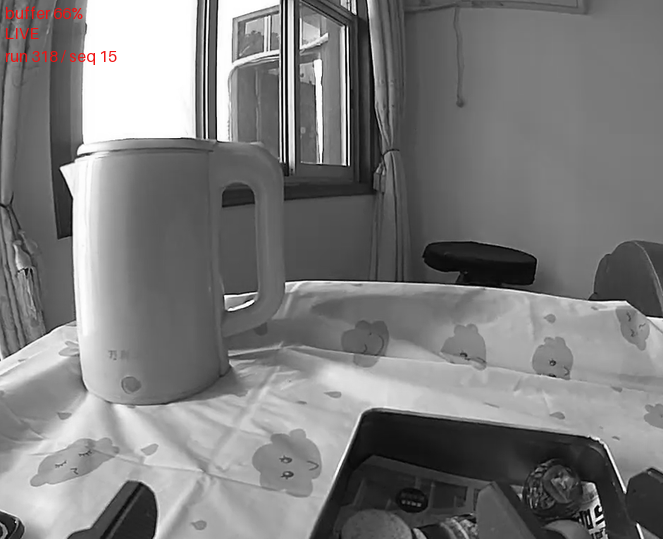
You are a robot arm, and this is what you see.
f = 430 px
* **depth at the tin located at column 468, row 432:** 0.22m
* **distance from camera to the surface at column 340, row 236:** 2.14m
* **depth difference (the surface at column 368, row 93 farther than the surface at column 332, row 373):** 1.92m
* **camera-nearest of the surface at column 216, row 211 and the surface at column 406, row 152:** the surface at column 216, row 211
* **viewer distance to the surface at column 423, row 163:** 2.57m
